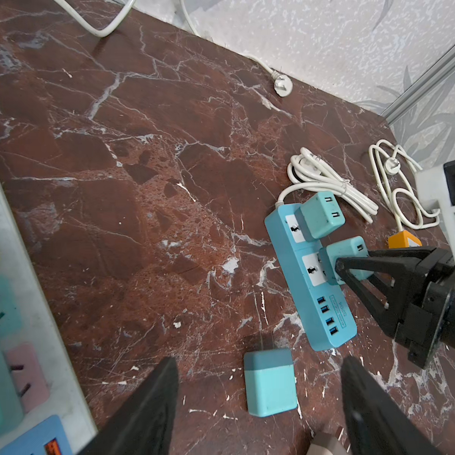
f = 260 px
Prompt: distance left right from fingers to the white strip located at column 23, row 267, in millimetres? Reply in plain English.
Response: It's 152 millimeters left.

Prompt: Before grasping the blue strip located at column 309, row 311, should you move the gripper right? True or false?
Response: true

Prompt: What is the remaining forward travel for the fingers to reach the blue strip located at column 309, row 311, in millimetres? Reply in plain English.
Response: Estimated 149 millimeters.

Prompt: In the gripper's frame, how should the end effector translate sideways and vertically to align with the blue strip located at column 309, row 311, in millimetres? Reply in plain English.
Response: It's 56 millimeters right and 118 millimeters down.

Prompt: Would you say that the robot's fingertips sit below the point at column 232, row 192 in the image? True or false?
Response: True.

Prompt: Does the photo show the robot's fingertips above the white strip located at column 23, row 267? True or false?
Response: False.

